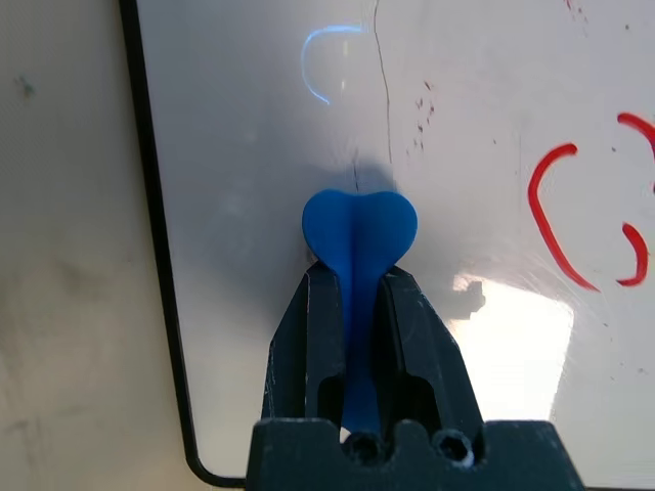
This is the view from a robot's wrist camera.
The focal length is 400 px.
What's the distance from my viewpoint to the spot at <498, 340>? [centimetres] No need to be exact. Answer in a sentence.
As far as I can tell, the spot at <498, 340> is 14 centimetres from the camera.

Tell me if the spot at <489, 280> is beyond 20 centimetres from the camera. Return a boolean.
false

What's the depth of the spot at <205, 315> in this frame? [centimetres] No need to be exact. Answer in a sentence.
Along the camera's viewing axis, the spot at <205, 315> is 14 centimetres out.

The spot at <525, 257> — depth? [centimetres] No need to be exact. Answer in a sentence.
As far as I can tell, the spot at <525, 257> is 13 centimetres from the camera.

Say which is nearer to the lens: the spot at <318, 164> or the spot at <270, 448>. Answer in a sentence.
Out of the spot at <318, 164> and the spot at <270, 448>, closest to the camera is the spot at <270, 448>.

